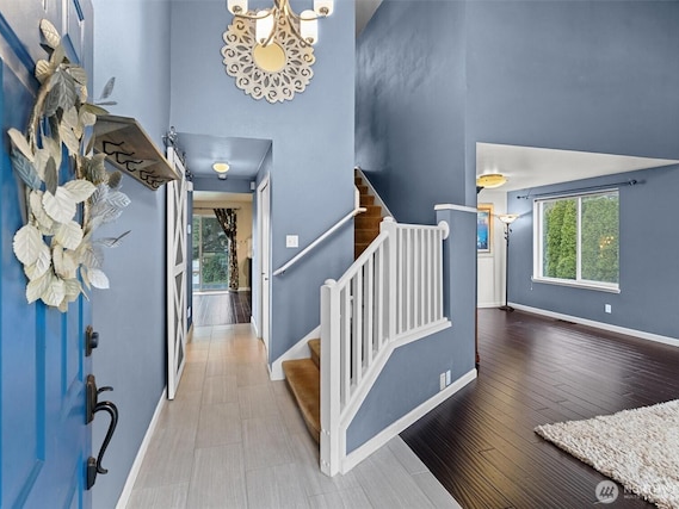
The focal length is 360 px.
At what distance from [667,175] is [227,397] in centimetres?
600

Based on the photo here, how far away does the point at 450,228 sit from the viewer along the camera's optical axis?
3.18 meters

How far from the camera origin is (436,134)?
162 inches

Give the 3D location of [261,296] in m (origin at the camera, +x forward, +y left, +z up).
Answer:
(4.71, 1.02, -0.55)

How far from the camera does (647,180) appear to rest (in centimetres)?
515

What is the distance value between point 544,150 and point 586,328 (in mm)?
3149

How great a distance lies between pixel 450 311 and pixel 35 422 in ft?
9.78

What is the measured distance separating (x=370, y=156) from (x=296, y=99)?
245 centimetres

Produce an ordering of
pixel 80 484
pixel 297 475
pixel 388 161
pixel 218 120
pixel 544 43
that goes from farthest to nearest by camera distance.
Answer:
pixel 388 161, pixel 544 43, pixel 218 120, pixel 297 475, pixel 80 484

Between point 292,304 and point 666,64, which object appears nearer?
point 292,304

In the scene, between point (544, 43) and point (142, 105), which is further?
point (544, 43)

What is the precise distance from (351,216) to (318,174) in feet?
1.78

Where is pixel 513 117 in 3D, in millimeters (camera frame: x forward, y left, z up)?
(3912, -1824, 1442)

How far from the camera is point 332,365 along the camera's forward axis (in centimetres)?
209

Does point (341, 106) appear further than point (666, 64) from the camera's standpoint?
No

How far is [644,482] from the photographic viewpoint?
203 centimetres

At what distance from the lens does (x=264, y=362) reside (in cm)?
399

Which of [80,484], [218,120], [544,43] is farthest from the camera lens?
[544,43]

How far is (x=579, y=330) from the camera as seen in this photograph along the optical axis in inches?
219

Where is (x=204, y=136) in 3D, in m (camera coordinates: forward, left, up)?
(3.42, 1.29, 1.13)

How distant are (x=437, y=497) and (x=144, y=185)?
97.3 inches

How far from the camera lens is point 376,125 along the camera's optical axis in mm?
5614

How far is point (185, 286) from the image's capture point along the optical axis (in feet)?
13.6
